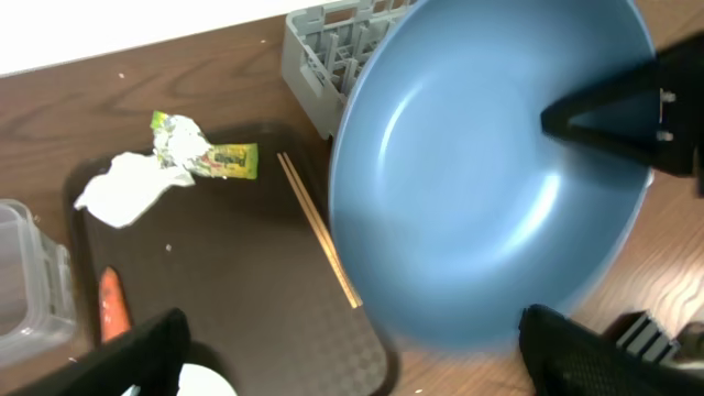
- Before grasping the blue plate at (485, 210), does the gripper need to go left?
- No
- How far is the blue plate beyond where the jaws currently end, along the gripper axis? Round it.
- 14 centimeters
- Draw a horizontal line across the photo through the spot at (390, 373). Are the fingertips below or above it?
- Above
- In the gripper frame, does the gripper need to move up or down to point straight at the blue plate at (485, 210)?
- Down
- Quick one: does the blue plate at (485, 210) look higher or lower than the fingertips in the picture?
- Higher
